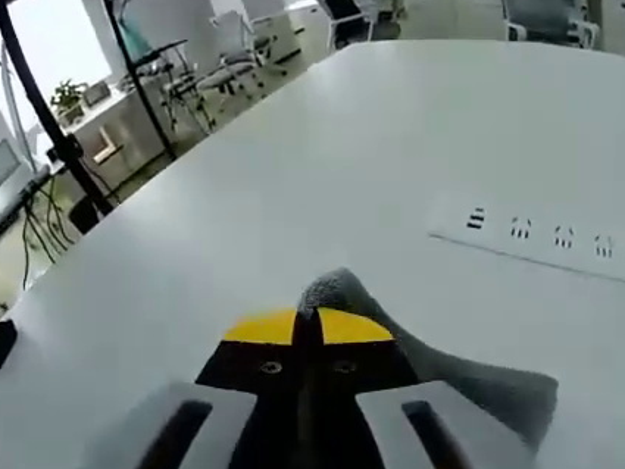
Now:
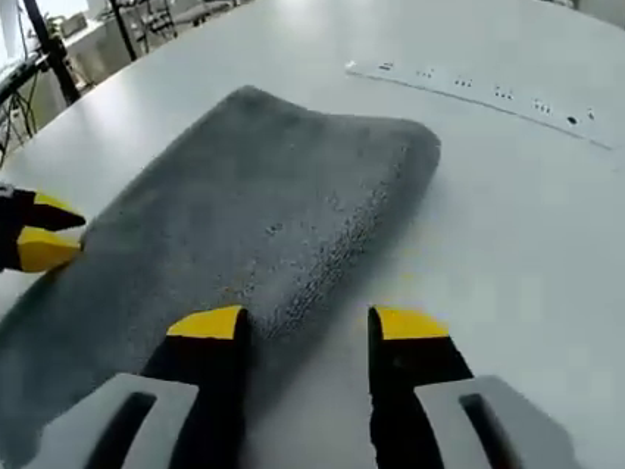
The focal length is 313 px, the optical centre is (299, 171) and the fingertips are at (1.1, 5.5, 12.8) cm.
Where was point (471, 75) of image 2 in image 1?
[567, 222]
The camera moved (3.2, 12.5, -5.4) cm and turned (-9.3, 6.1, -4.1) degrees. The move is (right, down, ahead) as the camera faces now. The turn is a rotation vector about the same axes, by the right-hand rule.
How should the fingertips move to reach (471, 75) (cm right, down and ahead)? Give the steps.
Same point in image 1: (567, 222)
Lens distortion: too large to triangulate
Estimated depth ≈ 27.5 cm
Right of the camera ≈ 17.6 cm
Down from the camera ≈ -9.8 cm
Offset = (right, down, depth) - fingertips = (17.6, -9.8, 27.5) - (1.1, 5.5, 12.8) = (16.5, -15.3, 14.7) cm
Between the fingers? no
